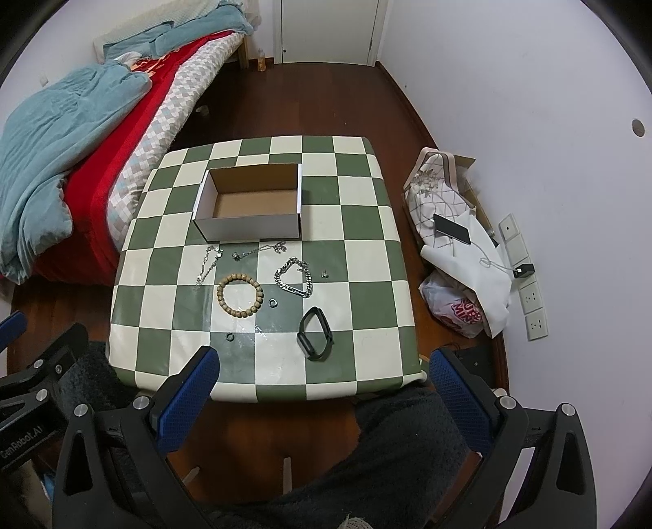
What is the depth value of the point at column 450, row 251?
73.9 centimetres
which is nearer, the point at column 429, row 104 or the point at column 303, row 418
the point at column 303, row 418
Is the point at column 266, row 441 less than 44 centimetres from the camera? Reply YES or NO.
NO
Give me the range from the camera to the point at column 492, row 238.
79.2 centimetres
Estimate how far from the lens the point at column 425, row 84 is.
109.4 centimetres
